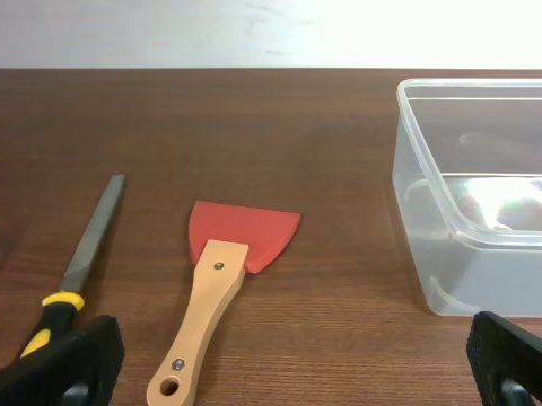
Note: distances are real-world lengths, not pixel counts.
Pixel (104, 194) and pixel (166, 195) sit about 60 mm from each other.
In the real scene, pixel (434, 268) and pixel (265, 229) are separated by 140 mm, point to point.
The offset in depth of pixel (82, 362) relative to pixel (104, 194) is -288 mm.
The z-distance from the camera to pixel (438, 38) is 536 mm.
